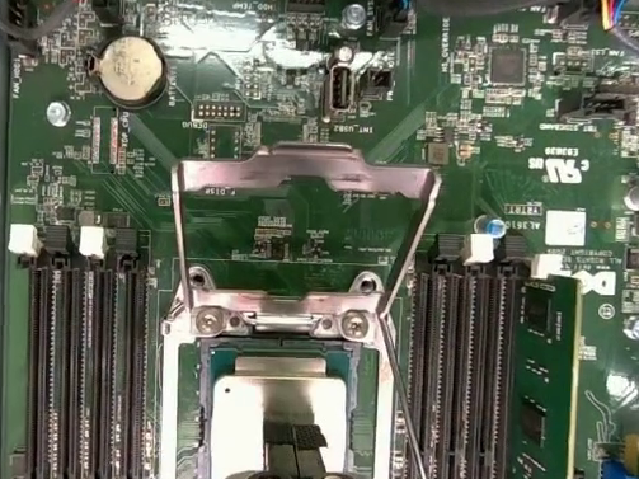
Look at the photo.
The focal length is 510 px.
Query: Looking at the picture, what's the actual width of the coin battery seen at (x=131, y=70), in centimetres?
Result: 2.2 cm
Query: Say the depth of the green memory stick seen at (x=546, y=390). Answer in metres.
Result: 0.145 m
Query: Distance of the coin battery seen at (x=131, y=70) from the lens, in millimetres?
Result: 156 mm
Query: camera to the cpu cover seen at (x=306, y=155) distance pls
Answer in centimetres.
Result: 10.8 cm
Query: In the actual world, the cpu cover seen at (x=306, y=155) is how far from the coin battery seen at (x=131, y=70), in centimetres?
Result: 7.7 cm
